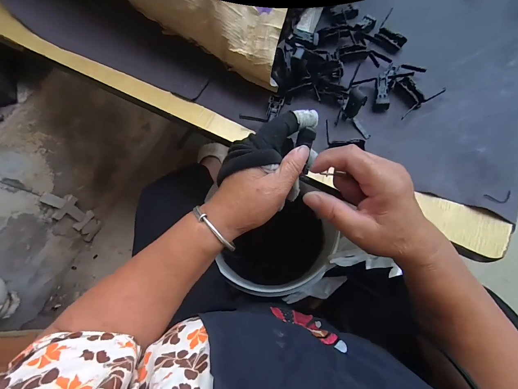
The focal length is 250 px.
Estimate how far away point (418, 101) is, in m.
0.35
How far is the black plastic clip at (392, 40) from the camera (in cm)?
38.9
